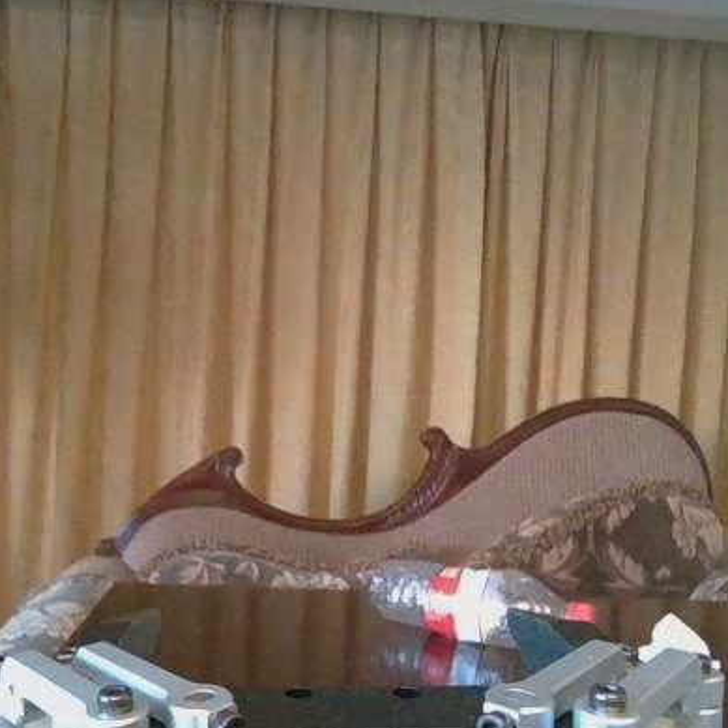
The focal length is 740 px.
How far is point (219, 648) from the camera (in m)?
0.621
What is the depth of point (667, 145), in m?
2.590
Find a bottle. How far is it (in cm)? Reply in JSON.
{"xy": [465, 603], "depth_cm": 65.3}
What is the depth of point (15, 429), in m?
2.462
